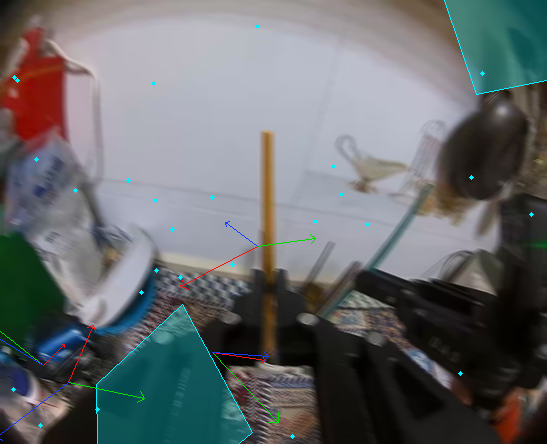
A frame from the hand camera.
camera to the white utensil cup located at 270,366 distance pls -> 23.6 centimetres
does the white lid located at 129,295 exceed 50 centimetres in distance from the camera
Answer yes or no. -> No
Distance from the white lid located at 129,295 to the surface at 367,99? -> 40.0 centimetres
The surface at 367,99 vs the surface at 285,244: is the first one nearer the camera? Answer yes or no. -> Yes
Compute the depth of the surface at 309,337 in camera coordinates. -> 7.1 centimetres
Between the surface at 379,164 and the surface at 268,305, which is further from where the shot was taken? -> The surface at 379,164
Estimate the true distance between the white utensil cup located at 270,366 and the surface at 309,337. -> 21.9 centimetres
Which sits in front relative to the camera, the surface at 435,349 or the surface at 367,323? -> The surface at 435,349
